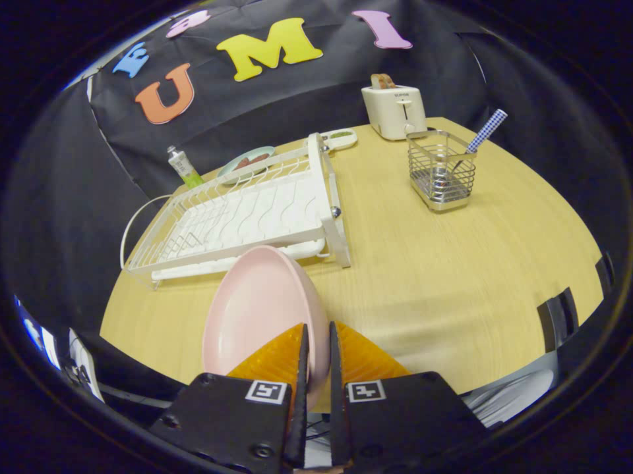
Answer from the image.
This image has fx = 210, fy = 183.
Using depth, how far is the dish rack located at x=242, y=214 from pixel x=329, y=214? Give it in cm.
roughly 27.2 centimeters

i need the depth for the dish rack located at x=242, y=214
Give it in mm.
roughly 418 millimeters

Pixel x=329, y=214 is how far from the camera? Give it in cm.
roughly 20.4 centimeters

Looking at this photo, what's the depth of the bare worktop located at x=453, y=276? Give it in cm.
roughly 20.5 centimeters

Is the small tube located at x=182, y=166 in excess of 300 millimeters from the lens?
yes

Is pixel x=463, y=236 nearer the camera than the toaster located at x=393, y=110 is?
yes

